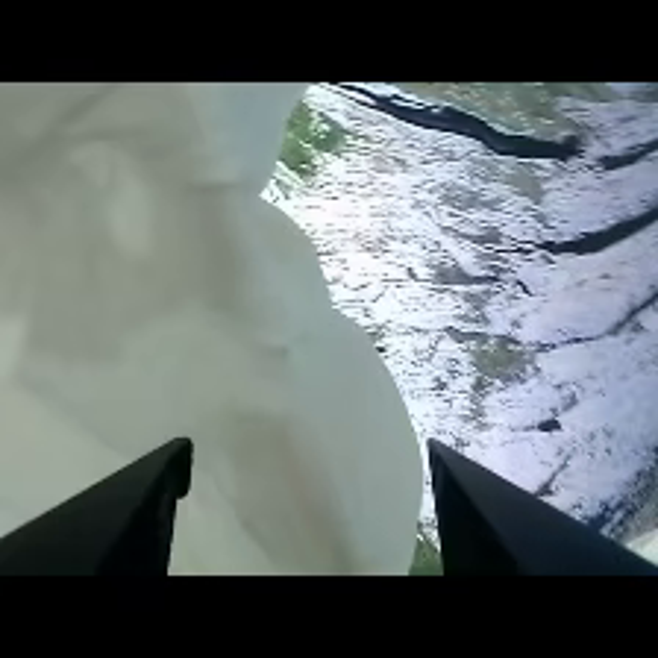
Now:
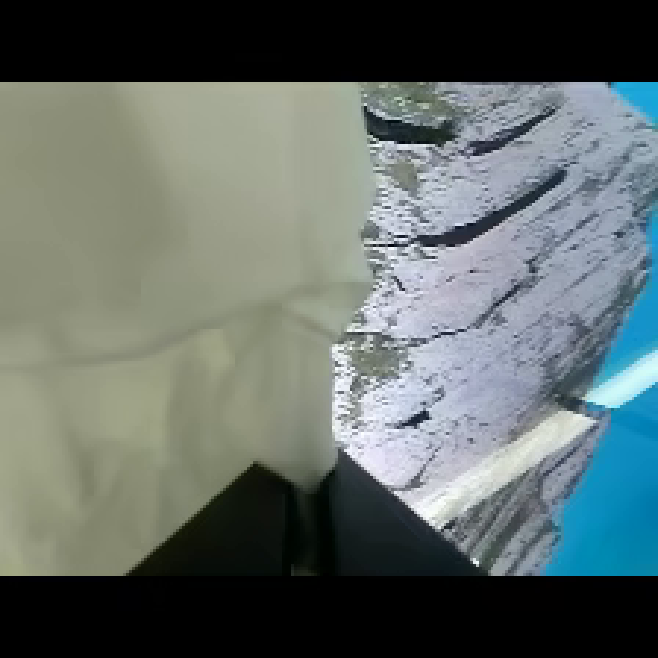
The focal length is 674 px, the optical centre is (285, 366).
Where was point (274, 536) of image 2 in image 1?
on the gripper
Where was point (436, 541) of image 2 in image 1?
on the gripper
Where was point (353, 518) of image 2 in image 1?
on the gripper
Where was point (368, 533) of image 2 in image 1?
on the gripper
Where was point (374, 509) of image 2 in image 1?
on the gripper
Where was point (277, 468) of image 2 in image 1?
on the gripper
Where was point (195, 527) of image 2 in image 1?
on the gripper
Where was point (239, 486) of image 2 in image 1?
on the gripper
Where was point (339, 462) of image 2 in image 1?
on the gripper
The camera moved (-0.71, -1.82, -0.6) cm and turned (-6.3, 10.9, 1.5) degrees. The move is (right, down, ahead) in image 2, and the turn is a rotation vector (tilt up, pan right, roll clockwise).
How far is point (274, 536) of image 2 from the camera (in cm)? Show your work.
Match in image 1: it moves with the camera, so can't triangulate
Depth ≈ 11.5 cm
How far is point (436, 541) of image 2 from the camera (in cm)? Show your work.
Match in image 1: it moves with the camera, so can't triangulate
Depth ≈ 11.2 cm
